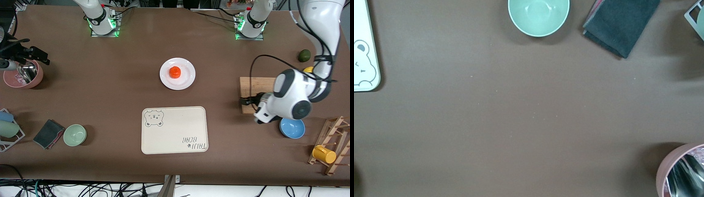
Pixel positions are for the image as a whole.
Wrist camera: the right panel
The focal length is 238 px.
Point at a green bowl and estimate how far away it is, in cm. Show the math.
Position in the image: (538, 8)
Opposite edges: (508, 11), (568, 11)
Size in pixels = 568 - 508 = 60 px
Actual size ≈ 12.2 cm
Depth = focal length * actual size / size in pixels = 238 * 12.2 / 60 = 48.4 cm
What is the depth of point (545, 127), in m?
0.564
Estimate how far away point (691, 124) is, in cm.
56.0
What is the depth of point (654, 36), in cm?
52.0
